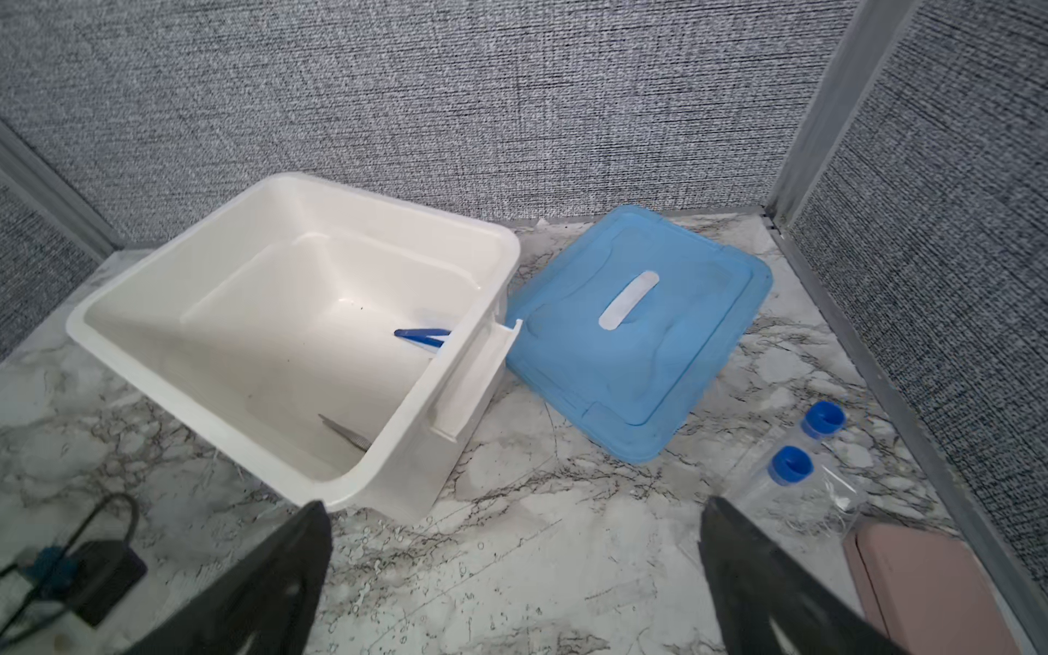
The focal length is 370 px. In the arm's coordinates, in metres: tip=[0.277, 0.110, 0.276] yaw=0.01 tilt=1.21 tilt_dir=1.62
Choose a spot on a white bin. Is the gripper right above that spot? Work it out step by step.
White bin: pixel (249, 323)
Spot straight below the gripper: (540, 625)
Error right in the picture ≈ -0.316 m
Error up in the picture ≈ 0.255 m
Picture right, in the arm's axes = (cos(yaw), sin(yaw)) = (cos(0.01), sin(0.01)) = (1.000, 0.010)
Picture up, in the arm's axes = (-sin(yaw), cos(yaw)) = (-0.010, 1.000)
Move = error right × picture right + error up × picture up = -0.316 × (1.000, 0.010) + 0.255 × (-0.010, 1.000) = (-0.319, 0.252) m
Target = tip + move = (0.277, 0.110) + (-0.319, 0.252) = (-0.042, 0.362) m
Length of the move = √((-0.319)² + 0.252²) = 0.407 m
Lined up (within 0.02 m)? 0.407 ≥ 0.02, so no
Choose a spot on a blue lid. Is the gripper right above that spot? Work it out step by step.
Blue lid: pixel (638, 310)
Spot straight below the gripper: (540, 625)
Error right in the picture ≈ 0.141 m
Error up in the picture ≈ 0.285 m
Picture right, in the arm's axes = (cos(yaw), sin(yaw)) = (cos(0.01), sin(0.01)) = (1.000, 0.010)
Picture up, in the arm's axes = (-sin(yaw), cos(yaw)) = (-0.010, 1.000)
Move = error right × picture right + error up × picture up = 0.141 × (1.000, 0.010) + 0.285 × (-0.010, 1.000) = (0.138, 0.286) m
Target = tip + move = (0.277, 0.110) + (0.138, 0.286) = (0.415, 0.396) m
Length of the move = √(0.138² + 0.286²) = 0.318 m
Lined up (within 0.02 m)? 0.318 ≥ 0.02, so no
